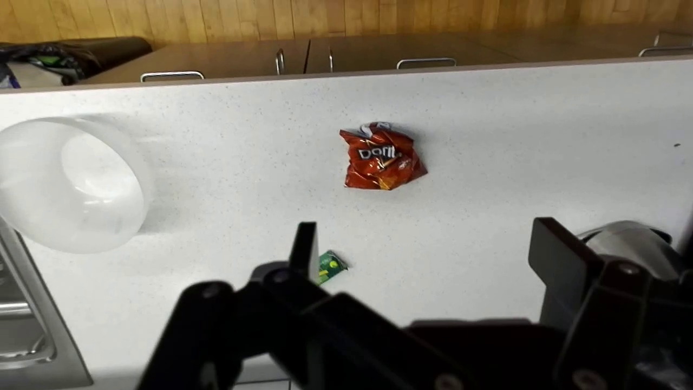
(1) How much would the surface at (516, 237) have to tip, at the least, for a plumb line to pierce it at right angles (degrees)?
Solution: about 0 deg
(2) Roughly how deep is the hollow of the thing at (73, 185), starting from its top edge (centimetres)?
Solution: about 9 cm
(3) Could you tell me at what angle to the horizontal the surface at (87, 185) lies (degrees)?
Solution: about 3 deg
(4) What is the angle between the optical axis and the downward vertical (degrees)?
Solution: about 28 deg
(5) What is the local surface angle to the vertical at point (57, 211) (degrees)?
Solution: about 23 deg
